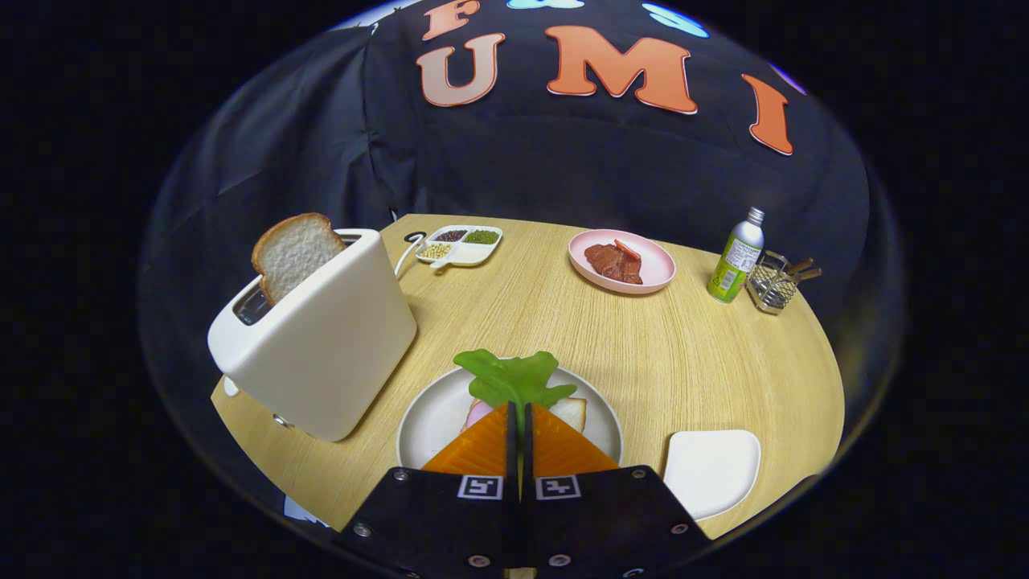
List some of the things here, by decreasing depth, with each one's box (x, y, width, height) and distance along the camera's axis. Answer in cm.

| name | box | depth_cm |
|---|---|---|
| white divided plate | [415, 225, 87, 40] | 48.9 |
| pink plate | [568, 229, 108, 65] | 45.9 |
| brown meat | [584, 244, 58, 40] | 43.4 |
| green bottle | [707, 207, 58, 96] | 32.6 |
| white divided plate | [396, 367, 227, 102] | 22.7 |
| bread slice | [461, 398, 126, 35] | 22.2 |

